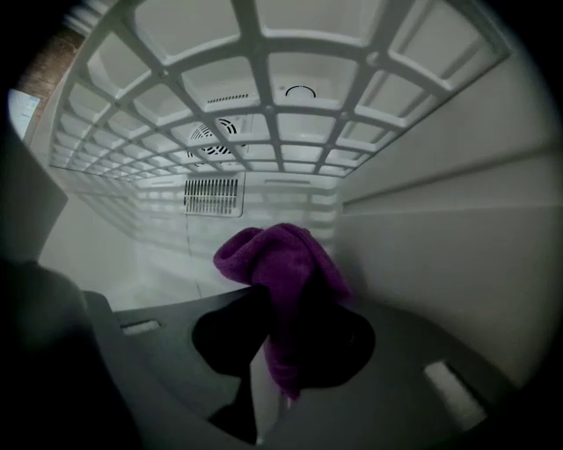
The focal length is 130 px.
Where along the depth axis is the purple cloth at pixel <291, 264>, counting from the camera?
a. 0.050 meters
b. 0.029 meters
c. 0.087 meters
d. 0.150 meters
c.
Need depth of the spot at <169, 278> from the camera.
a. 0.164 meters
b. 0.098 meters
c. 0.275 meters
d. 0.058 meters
a.
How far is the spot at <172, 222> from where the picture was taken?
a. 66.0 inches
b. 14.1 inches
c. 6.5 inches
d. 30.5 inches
c.
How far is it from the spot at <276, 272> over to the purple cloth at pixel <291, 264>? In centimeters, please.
1.2 centimeters.
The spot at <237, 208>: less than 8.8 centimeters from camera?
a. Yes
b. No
b.
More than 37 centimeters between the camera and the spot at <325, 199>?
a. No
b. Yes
a.
